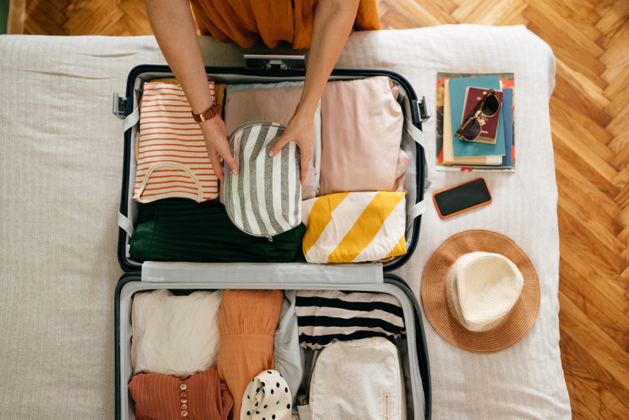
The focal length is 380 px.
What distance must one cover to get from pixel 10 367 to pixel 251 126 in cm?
103

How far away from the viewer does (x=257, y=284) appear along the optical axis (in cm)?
105

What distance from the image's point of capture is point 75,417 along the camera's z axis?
3.70 feet

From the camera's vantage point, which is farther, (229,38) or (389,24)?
(389,24)

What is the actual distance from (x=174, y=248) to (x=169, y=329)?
0.77 ft

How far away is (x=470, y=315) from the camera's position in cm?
106

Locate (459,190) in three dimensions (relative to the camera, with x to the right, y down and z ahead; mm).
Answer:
(451, -61, 1187)

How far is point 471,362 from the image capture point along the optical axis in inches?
44.2

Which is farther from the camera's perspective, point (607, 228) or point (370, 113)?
point (607, 228)

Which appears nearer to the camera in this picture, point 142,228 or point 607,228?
point 142,228

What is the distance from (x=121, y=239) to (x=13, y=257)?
400 millimetres

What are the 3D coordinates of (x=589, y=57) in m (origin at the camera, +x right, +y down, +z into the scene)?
(1.08, -0.60, 1.51)

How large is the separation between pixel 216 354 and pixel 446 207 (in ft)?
2.68

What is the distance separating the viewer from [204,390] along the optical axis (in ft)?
3.44

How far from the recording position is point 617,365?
4.54ft

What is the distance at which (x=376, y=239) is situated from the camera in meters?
1.01

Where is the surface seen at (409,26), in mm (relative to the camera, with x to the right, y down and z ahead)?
(382, -740, 1543)

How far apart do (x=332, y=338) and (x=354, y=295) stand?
140 mm

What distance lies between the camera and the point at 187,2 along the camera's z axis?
74cm

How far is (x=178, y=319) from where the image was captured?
109 cm

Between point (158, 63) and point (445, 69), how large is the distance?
93 centimetres
